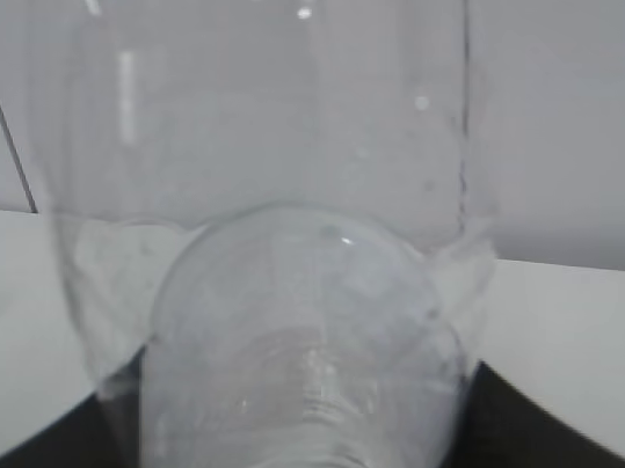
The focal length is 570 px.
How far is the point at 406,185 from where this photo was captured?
399 millimetres

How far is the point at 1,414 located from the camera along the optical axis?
32.9 centimetres

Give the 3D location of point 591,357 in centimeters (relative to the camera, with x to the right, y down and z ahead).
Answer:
(15.2, 6.7, 31.6)

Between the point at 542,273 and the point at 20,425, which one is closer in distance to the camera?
the point at 20,425

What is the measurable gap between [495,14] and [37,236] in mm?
426

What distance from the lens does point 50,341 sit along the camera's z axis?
1.263 feet

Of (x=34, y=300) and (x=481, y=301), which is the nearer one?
(x=481, y=301)

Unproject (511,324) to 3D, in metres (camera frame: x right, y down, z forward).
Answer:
(0.120, 0.055, 0.345)

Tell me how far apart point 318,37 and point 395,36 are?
0.049 metres

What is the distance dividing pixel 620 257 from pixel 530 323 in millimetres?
110

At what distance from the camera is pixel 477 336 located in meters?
0.338

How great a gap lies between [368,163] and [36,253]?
304 mm

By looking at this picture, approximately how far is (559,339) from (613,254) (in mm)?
111

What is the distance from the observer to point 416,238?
400 mm

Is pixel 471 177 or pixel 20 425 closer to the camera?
pixel 20 425

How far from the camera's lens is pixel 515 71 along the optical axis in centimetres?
36.0

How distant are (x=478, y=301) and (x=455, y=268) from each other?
1.22 inches

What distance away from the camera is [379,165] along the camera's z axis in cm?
39.5

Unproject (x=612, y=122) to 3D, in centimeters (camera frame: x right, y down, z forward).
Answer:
(18.8, -7.0, 36.1)

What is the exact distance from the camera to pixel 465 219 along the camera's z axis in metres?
0.406

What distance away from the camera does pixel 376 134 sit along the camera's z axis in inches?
15.26
